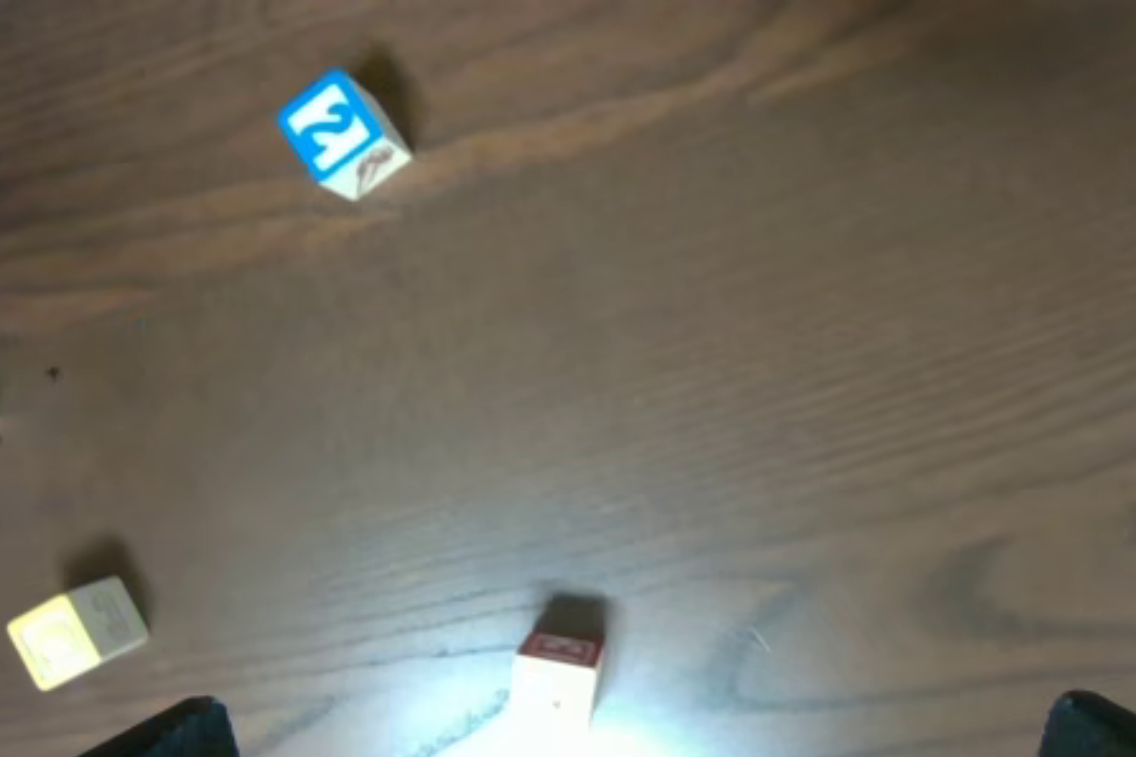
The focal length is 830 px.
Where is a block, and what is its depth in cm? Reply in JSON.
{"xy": [82, 628], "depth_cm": 31.5}
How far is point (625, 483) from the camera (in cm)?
32.0
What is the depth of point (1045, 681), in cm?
31.2
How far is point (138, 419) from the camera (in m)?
0.336
